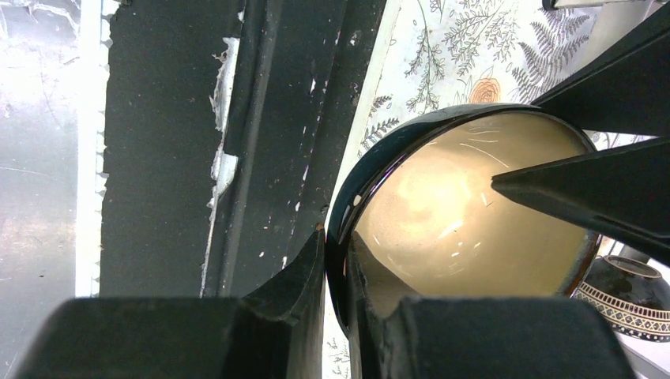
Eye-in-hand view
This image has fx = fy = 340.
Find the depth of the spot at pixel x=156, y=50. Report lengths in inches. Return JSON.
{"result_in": 6.6}

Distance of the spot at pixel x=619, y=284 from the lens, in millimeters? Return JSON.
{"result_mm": 373}

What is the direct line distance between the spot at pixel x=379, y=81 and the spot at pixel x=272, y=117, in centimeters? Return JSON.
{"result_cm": 8.1}

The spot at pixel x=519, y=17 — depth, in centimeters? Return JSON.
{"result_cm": 27.6}

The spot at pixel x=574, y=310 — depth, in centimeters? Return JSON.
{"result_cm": 3.3}

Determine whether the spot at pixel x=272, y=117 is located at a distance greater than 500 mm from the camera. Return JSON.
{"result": false}

